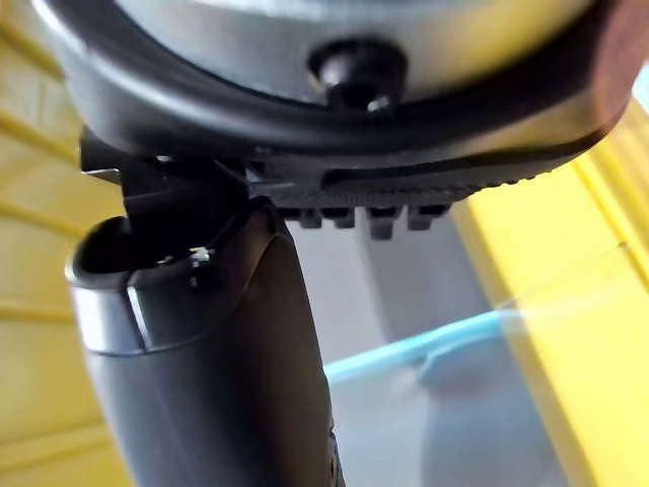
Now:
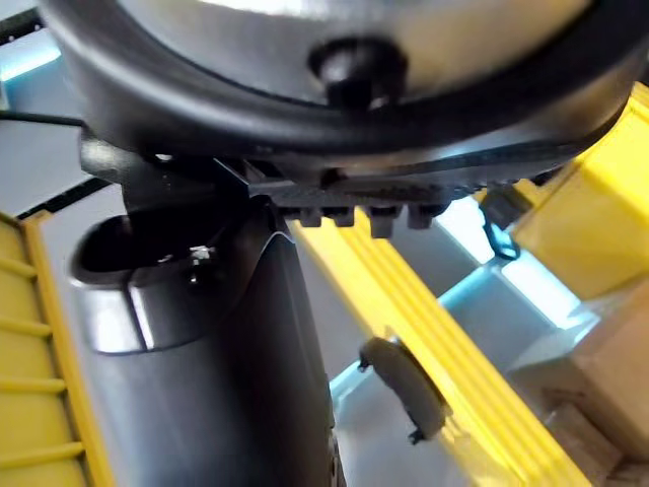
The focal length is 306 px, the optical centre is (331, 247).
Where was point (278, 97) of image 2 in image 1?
moved
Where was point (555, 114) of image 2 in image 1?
on the gripper
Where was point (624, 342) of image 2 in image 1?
out of view
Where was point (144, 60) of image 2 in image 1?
moved
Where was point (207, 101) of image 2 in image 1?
moved
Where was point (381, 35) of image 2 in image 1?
on the gripper
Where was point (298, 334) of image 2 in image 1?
on the gripper
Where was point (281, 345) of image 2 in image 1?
on the gripper
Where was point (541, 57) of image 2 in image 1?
on the gripper
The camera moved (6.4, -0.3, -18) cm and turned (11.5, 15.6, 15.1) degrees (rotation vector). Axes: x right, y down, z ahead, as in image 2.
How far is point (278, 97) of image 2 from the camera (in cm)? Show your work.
Match in image 1: it moved, so can't triangulate
Estimated depth ≈ 5.4 cm
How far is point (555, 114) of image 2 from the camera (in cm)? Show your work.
Match in image 1: it moves with the camera, so can't triangulate
Estimated depth ≈ 5.5 cm
